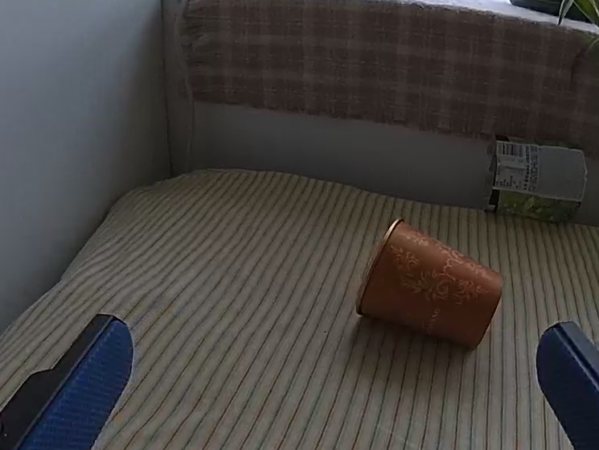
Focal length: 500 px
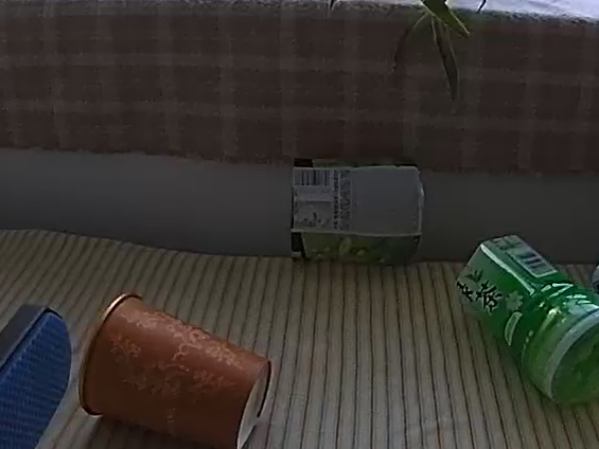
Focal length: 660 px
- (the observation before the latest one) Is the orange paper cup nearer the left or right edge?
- Right.
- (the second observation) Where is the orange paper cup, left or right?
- Left.
